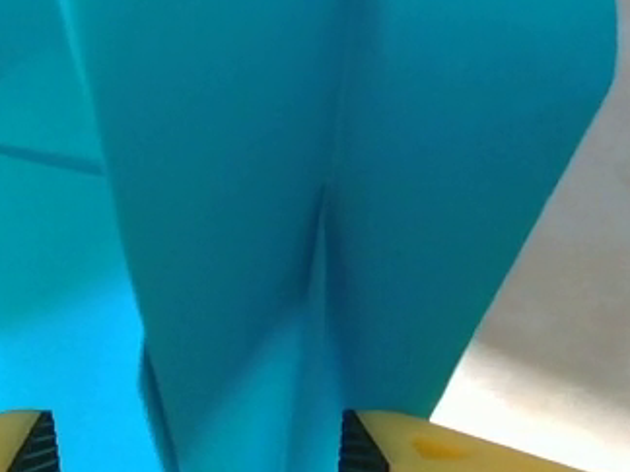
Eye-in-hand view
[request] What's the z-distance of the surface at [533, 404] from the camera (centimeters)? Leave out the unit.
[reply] 11.9
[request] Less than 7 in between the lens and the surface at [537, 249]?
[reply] Yes.
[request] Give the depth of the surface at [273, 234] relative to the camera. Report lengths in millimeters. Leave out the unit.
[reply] 110
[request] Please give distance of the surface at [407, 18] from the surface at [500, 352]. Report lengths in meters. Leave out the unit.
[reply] 0.051
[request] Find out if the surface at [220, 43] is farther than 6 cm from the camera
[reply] Yes.
